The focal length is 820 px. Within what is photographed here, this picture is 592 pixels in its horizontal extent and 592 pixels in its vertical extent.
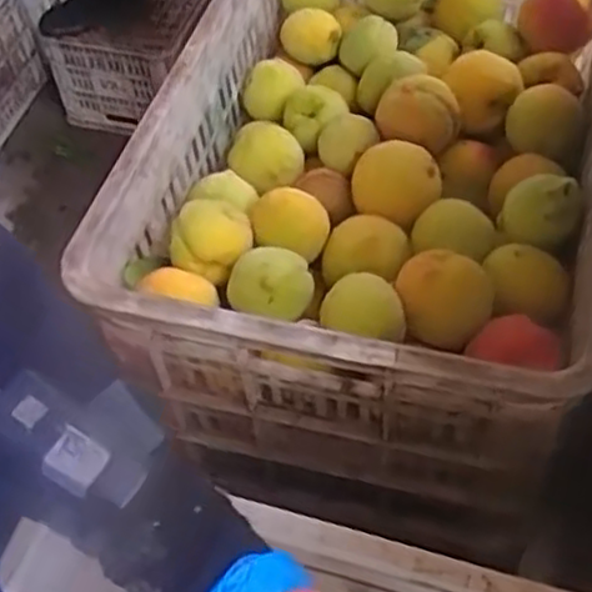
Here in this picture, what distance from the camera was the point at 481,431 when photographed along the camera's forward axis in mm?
558

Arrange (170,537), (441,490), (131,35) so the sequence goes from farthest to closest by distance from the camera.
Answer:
(131,35) > (441,490) > (170,537)

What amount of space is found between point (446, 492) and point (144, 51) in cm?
155.1

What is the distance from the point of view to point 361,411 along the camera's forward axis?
0.569 metres

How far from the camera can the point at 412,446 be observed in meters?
0.582

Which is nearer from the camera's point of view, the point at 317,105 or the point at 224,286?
the point at 224,286

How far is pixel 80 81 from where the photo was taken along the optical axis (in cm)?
205.1

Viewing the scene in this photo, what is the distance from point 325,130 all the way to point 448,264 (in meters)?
0.198

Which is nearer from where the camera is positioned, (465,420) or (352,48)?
(465,420)

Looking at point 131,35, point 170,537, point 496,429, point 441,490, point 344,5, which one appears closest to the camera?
point 170,537

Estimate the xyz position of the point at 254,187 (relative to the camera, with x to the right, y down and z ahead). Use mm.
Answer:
(-36, -93, 703)

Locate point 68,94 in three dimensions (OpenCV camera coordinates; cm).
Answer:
(-59.3, -52.5, 212.4)

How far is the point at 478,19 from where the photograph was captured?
78.8 centimetres

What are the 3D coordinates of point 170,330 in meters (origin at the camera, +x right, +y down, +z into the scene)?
(-0.083, 0.023, 0.547)

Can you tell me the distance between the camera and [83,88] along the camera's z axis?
6.769 ft

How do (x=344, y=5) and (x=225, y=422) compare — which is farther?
(x=344, y=5)

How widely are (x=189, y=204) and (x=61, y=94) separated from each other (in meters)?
1.653

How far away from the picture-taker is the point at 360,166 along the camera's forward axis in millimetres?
674

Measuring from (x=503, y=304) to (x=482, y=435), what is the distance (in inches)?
3.59

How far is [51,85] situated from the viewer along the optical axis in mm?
2142

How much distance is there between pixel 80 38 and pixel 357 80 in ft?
4.394

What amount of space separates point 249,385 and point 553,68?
0.404 m

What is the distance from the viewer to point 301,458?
2.147ft
